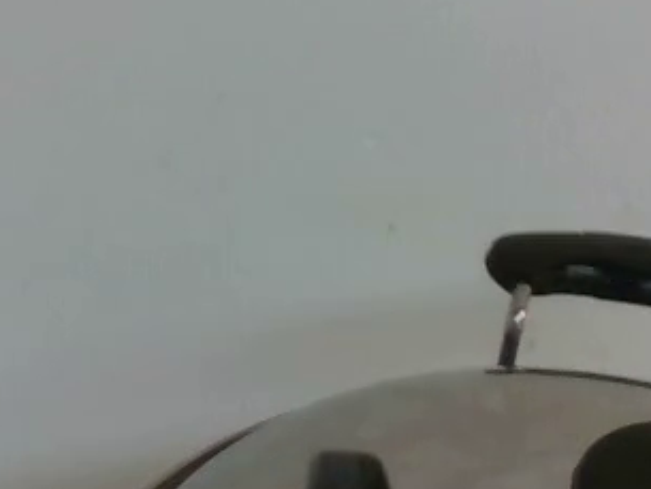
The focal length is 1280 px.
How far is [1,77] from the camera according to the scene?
36.6cm

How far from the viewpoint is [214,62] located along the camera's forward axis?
38.8cm

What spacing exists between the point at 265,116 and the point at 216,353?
3.55 inches

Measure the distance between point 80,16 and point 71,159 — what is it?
45 mm

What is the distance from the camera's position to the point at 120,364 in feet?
1.416

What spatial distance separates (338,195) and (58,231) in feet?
0.307

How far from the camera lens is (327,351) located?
1.517ft

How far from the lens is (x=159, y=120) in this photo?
39.1 centimetres

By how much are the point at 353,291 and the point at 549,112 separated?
3.59 inches

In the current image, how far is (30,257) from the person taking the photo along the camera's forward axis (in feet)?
1.307

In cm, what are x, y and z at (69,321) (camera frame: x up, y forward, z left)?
(-2.5, 41.6, 8.3)

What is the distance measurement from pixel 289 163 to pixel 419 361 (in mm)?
107

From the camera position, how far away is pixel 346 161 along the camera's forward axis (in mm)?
424

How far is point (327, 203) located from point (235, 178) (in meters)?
0.035

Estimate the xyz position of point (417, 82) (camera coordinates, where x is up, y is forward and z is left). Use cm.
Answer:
(5.3, 41.8, -3.0)

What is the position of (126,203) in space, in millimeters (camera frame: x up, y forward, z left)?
(13, 401, 62)

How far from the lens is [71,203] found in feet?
1.293

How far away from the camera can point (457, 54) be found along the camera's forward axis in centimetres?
41.8
